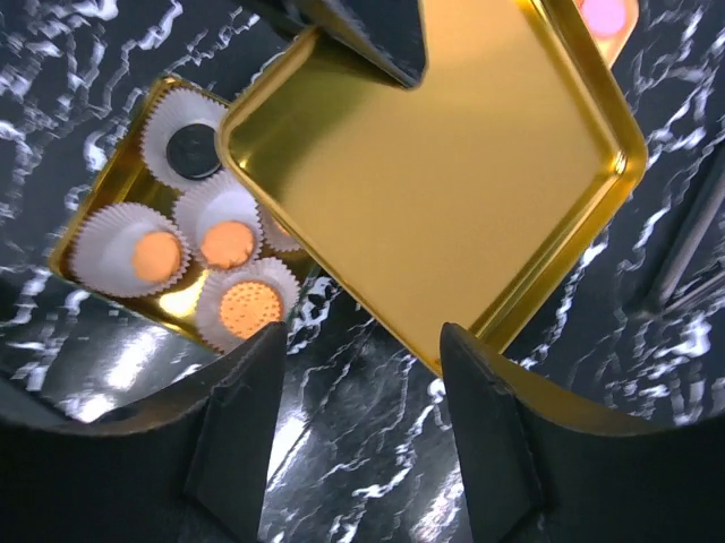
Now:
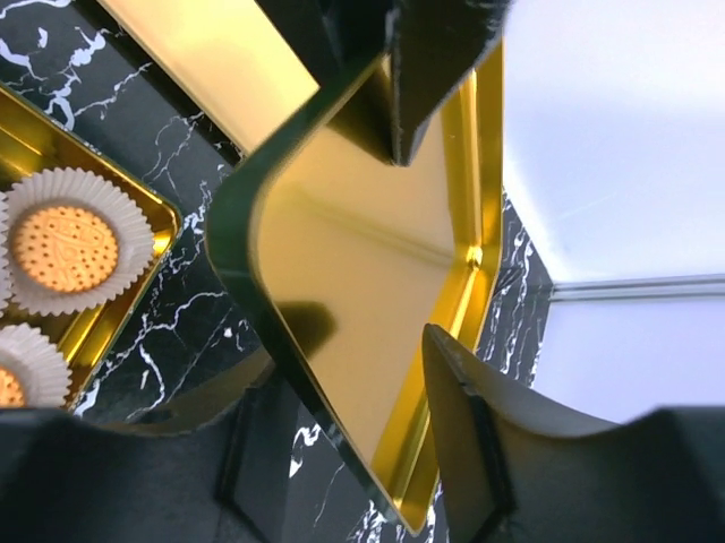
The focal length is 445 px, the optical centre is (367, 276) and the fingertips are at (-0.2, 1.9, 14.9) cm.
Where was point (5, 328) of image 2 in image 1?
[263, 259]
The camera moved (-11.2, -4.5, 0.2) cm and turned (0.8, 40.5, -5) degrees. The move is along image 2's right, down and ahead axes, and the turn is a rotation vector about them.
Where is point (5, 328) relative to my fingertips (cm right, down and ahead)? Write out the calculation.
In image 1: (263, 259)
Lens distortion: small
Corrected for the turn = (263, 259) rotated by (-0.8, -40.5, 5) degrees = (-233, 222)
Parallax in x = -233 − 5 = -238 px
Pixels from centre = -233 − 367 = -600 px
Depth = (focal length × move right − pixels from centre × move ahead) / parallax = (445 × (-11.2) − (-600) × 0.2) / (-238) = (-4984 − (-120)) / (-238) = -4864 / (-238) = 20.4 cm
Right of the camera ≈ -16.8 cm
Down from the camera ≈ 2.4 cm
Offset = (right, down, depth) − fingertips = (-16.8, 2.4, 20.4) − (-0.2, 1.9, 14.9) = (-16.6, 0.5, 5.5) cm
Would closing now pinch that exact spot? no
